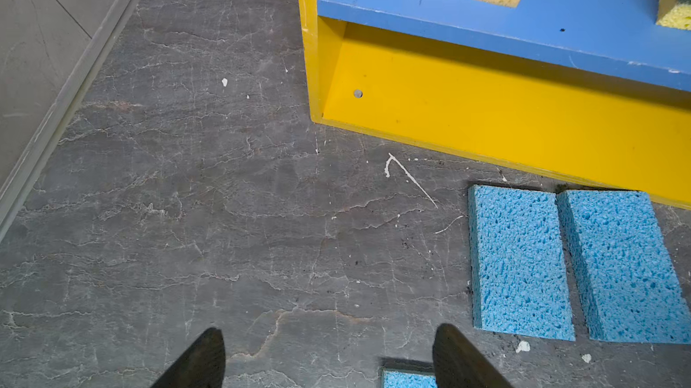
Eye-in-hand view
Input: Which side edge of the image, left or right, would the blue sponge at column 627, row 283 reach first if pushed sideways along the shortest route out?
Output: right
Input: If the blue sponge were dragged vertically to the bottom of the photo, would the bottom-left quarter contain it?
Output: no
